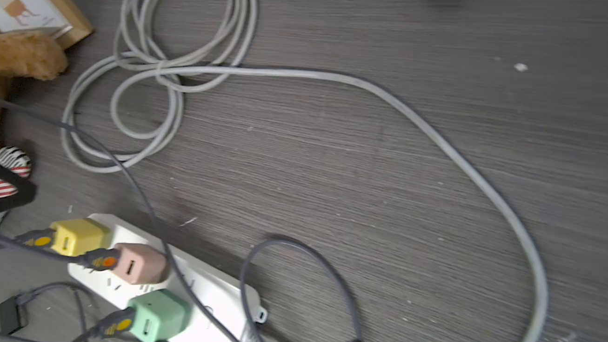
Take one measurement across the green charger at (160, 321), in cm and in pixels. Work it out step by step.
Actual span ≈ 4.1 cm
Edge pixels: (149, 293), (167, 338)
Apparent span = √((167 − 149)² + (338 − 293)²) = 48 px
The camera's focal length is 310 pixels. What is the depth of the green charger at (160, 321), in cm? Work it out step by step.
Depth = focal length × actual span / apparent span = 310 × 4.1 / 48 = 26.5 cm
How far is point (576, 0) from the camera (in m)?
0.281
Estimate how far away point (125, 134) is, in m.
0.417
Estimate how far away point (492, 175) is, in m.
0.270
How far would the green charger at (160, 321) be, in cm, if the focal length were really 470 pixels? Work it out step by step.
Depth = focal length × actual span / apparent span = 470 × 4.1 / 48 = 40.1 cm
